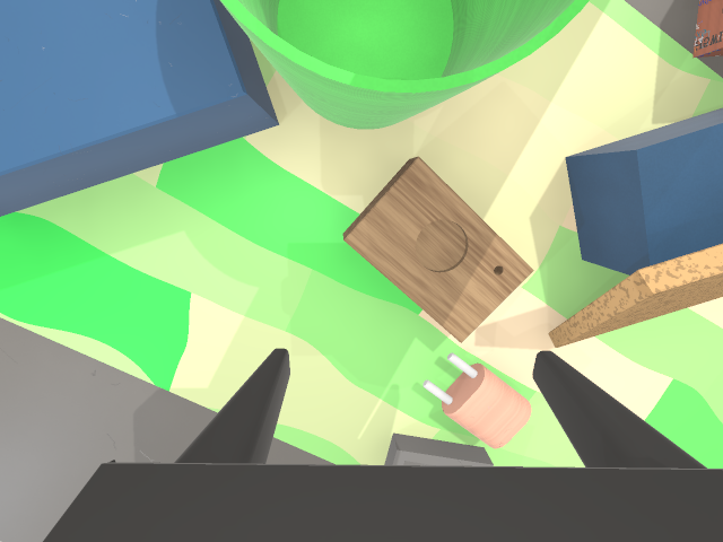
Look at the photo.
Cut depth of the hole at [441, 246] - 0.3 cm
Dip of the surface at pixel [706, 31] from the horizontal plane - 90°
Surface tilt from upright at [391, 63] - 90°
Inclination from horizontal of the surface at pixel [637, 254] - 90°
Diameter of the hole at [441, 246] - 2.3 cm
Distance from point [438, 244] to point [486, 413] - 8.9 cm
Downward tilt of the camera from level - 76°
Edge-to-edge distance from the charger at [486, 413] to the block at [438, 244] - 1.0 cm
